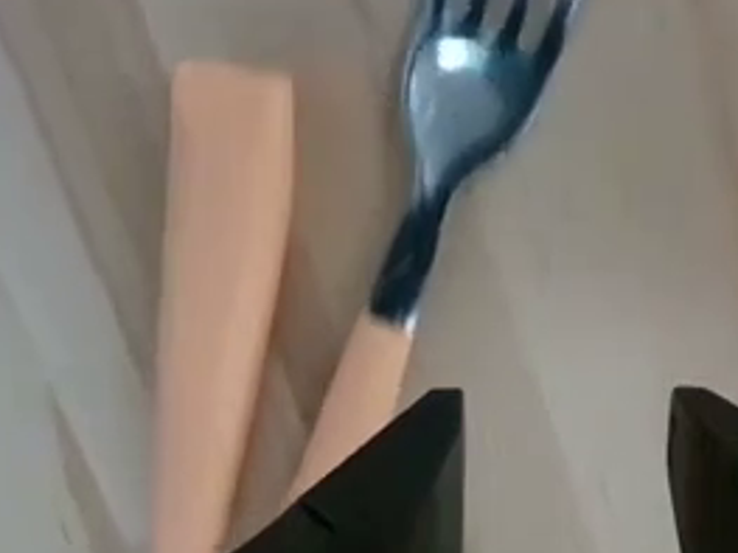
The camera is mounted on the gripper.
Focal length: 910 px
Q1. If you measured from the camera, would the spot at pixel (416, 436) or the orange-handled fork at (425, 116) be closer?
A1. the spot at pixel (416, 436)

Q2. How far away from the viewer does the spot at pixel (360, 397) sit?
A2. 15.9 centimeters

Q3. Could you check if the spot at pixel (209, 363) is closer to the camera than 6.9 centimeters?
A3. no

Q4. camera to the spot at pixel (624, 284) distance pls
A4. 15.0 centimeters

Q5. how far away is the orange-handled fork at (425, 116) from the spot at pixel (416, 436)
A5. 7.1 centimeters

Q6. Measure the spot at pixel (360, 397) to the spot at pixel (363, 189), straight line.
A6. 3.6 centimeters

